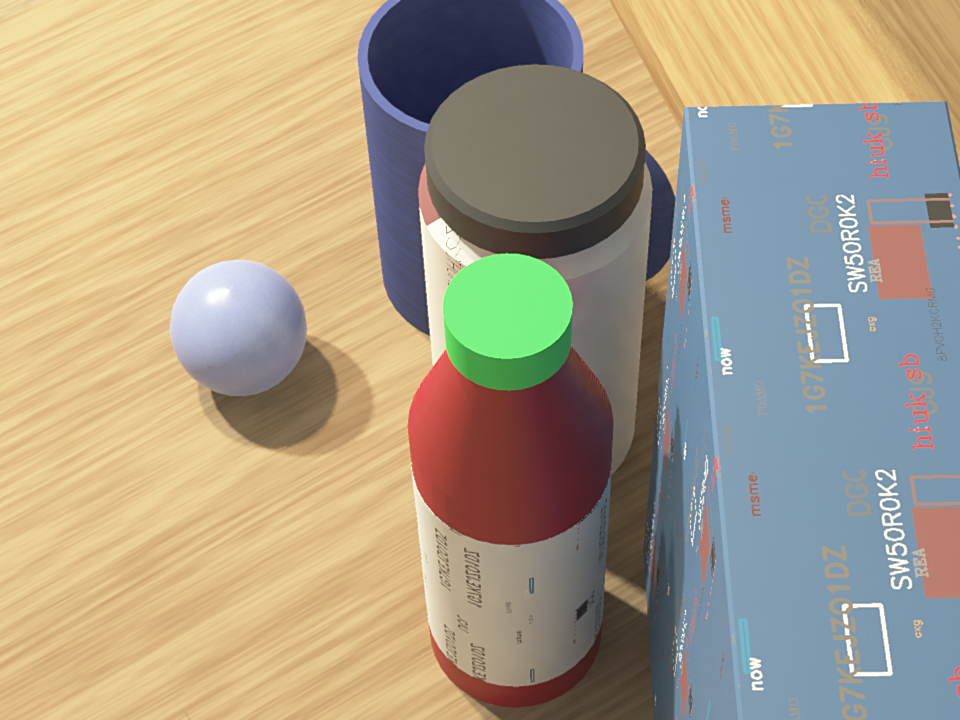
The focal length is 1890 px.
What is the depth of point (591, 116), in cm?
50.1
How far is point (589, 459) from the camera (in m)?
0.466
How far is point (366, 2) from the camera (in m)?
0.725
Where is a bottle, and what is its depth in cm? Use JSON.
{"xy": [512, 487], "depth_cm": 45.9}
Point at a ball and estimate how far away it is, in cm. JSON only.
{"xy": [238, 327], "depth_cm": 59.1}
